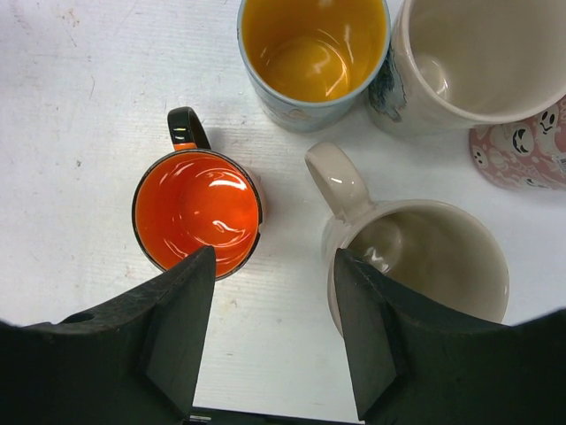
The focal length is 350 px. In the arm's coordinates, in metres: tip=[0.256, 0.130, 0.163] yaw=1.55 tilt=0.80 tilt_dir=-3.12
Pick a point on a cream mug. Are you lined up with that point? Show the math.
Cream mug: pixel (429, 245)
Where the gripper would land if lowered vertically: (284, 220)
Offset right in the image ~ 0.106 m
Offset up in the image ~ -0.013 m
Image right, in the arm's axes = (cos(yaw), sin(yaw)) = (cos(1.55), sin(1.55)) = (0.021, 1.000)
Image up, in the arm's axes = (-sin(yaw), cos(yaw)) = (-1.000, 0.021)
Move = offset right * image right + offset up * image up = 0.106 * (0.021, 1.000) + (-0.013) * (-1.000, 0.021) = (0.015, 0.106) m
Target = tip + move = (0.256, 0.130) + (0.015, 0.106) = (0.271, 0.236) m
Length of the move = sqrt(0.015**2 + 0.106**2) = 0.107 m
Lined up (within 0.02 m)? 0.107 >= 0.02, so no
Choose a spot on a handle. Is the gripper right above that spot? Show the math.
Handle: pixel (187, 133)
Where the gripper would land if lowered vertically: (284, 220)
Offset right in the image ~ -0.063 m
Offset up in the image ~ 0.066 m
Image right, in the arm's axes = (cos(yaw), sin(yaw)) = (cos(1.55), sin(1.55)) = (0.021, 1.000)
Image up, in the arm's axes = (-sin(yaw), cos(yaw)) = (-1.000, 0.021)
Move = offset right * image right + offset up * image up = -0.063 * (0.021, 1.000) + 0.066 * (-1.000, 0.021) = (-0.067, -0.062) m
Target = tip + move = (0.256, 0.130) + (-0.067, -0.062) = (0.189, 0.068) m
Length of the move = sqrt((-0.067)**2 + (-0.062)**2) = 0.091 m
Lined up (within 0.02 m)? 0.091 >= 0.02, so no
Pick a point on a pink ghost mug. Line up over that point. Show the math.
Pink ghost mug: pixel (522, 154)
Where the gripper would land if lowered vertically: (284, 220)
Offset right in the image ~ 0.163 m
Offset up in the image ~ 0.052 m
Image right, in the arm's axes = (cos(yaw), sin(yaw)) = (cos(1.55), sin(1.55)) = (0.021, 1.000)
Image up, in the arm's axes = (-sin(yaw), cos(yaw)) = (-1.000, 0.021)
Move = offset right * image right + offset up * image up = 0.163 * (0.021, 1.000) + 0.052 * (-1.000, 0.021) = (-0.049, 0.164) m
Target = tip + move = (0.256, 0.130) + (-0.049, 0.164) = (0.207, 0.294) m
Length of the move = sqrt((-0.049)**2 + 0.164**2) = 0.171 m
Lined up before the move (within 0.02 m)? 0.171 >= 0.02, so no
